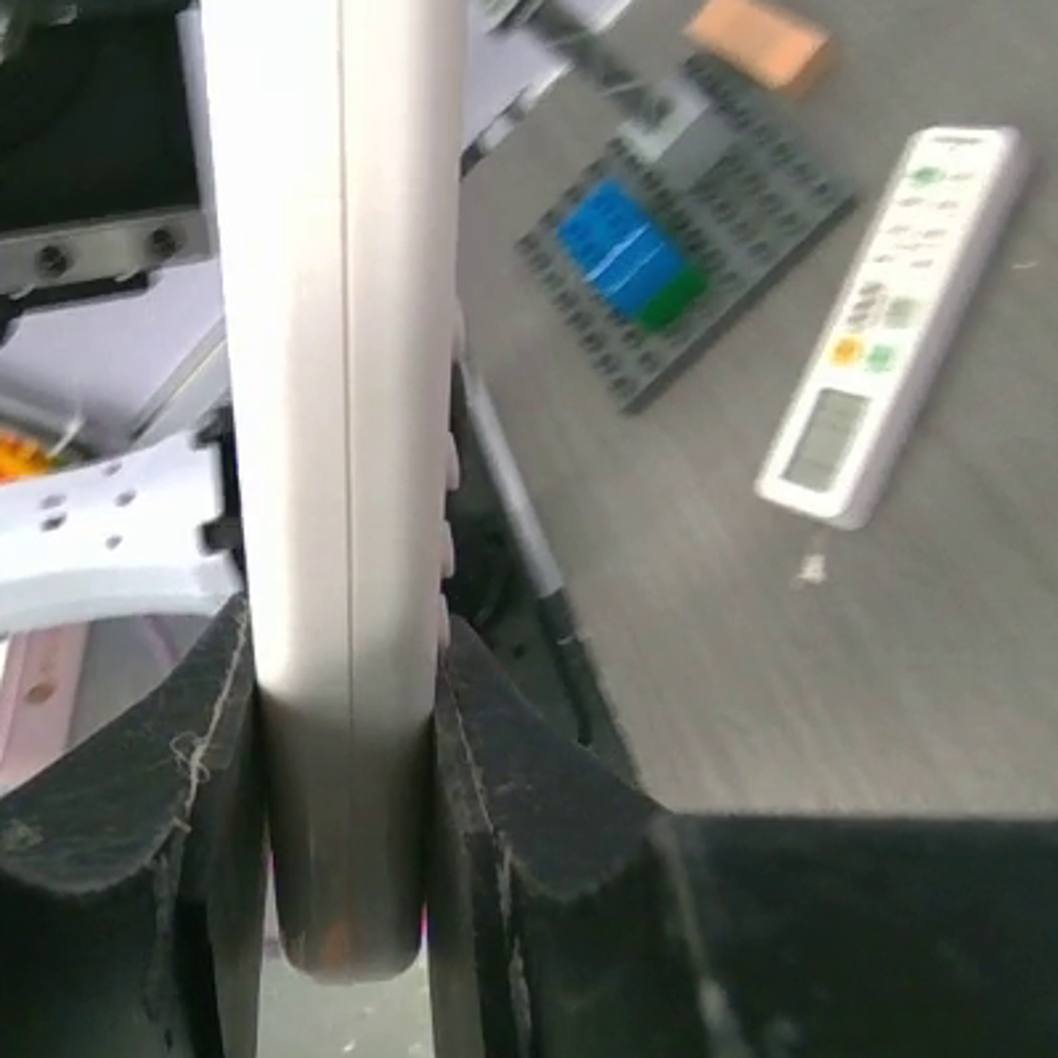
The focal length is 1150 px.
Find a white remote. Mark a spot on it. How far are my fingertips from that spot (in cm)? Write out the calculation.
Where the fingertips would meet: pixel (348, 629), depth ≈ 14.9 cm
White remote: pixel (963, 165), depth ≈ 40.2 cm
Ahead = object depth - fingertip depth = 40.2 - 14.9 = 25.3 cm
Right of the fingertips ≈ 21.1 cm
Down from the fingertips ≈ -13.5 cm
Distance = √(ahead² + right² + down²) = √(25.3² + 21.1² + (-13.5)²) = 35.6 cm
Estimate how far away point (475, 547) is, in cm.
53.4
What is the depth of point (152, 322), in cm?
78.5
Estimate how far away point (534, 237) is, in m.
0.576
